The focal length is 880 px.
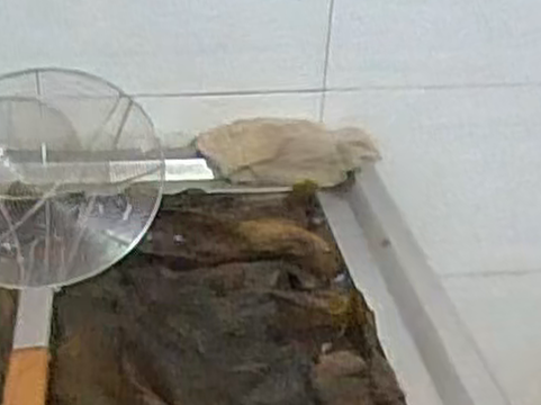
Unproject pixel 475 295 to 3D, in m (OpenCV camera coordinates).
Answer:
(0.301, 0.136, 1.322)

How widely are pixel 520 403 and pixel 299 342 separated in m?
0.75

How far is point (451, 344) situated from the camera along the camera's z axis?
0.83 metres

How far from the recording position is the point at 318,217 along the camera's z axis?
0.98 meters

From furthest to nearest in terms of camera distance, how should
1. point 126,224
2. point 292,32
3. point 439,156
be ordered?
point 439,156 → point 292,32 → point 126,224

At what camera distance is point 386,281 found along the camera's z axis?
0.89m

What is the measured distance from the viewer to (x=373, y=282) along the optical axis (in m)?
0.89

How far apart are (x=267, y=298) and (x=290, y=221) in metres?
0.17

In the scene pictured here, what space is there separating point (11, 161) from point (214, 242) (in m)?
0.24

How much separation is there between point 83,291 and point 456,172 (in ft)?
1.94

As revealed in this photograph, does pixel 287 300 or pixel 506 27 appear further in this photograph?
pixel 506 27

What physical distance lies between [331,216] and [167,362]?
1.018ft

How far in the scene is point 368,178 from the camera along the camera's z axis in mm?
1065

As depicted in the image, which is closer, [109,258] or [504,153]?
[109,258]

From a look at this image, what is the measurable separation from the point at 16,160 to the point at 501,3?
62.9cm

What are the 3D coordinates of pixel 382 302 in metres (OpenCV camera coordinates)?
(0.108, 0.096, 0.861)

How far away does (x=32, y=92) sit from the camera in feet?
3.22

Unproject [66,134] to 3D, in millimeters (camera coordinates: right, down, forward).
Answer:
(-239, -80, 1014)

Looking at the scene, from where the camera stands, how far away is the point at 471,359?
31.98 inches

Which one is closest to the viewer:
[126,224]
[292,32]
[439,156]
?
[126,224]

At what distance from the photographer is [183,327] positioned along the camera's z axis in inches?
30.57

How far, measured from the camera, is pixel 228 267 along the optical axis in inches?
33.47

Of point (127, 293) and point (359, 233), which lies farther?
point (359, 233)
